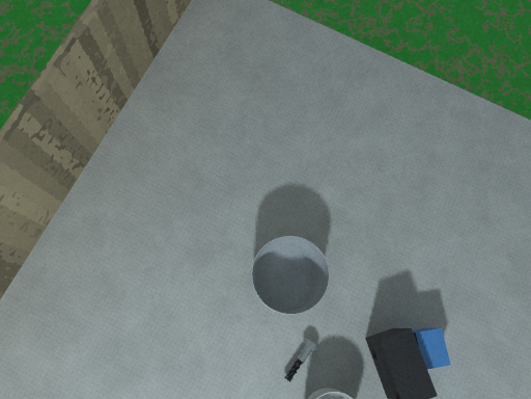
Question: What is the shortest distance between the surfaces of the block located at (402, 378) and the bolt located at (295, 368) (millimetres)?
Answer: 94

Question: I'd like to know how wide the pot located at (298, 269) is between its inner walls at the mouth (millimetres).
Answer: 135

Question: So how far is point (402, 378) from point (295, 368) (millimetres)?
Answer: 193

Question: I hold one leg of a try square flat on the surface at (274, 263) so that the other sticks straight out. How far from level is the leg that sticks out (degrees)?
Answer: 90

